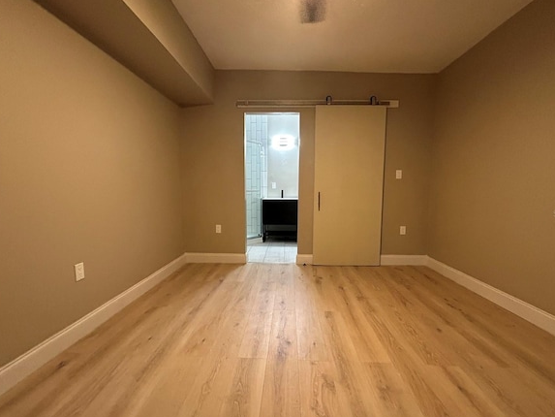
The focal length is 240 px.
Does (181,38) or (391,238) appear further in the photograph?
(391,238)

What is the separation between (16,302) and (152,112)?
1913mm

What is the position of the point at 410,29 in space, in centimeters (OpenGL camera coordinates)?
(121, 163, -225)

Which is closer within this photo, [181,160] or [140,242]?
[140,242]

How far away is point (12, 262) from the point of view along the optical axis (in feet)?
4.00

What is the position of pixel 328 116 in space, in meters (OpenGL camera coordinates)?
(0.65, 1.15, -3.10)

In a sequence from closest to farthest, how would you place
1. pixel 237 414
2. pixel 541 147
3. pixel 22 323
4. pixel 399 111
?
1. pixel 237 414
2. pixel 22 323
3. pixel 541 147
4. pixel 399 111

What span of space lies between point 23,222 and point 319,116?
286 centimetres

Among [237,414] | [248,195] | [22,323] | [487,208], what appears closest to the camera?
[237,414]

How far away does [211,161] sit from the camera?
10.6 feet

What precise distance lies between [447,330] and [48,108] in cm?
289

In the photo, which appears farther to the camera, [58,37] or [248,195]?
[248,195]

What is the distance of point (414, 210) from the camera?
321 centimetres

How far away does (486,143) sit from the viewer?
2282mm

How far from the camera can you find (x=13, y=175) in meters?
1.22

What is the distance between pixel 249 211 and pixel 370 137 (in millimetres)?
2576

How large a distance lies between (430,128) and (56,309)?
13.2ft

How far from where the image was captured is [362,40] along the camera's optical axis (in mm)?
2419

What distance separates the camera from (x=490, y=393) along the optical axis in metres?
1.17

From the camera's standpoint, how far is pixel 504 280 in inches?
81.5

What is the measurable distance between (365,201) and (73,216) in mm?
2934

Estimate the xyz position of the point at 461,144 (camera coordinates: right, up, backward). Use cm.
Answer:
(197, 68, -262)

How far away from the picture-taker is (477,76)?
7.90ft
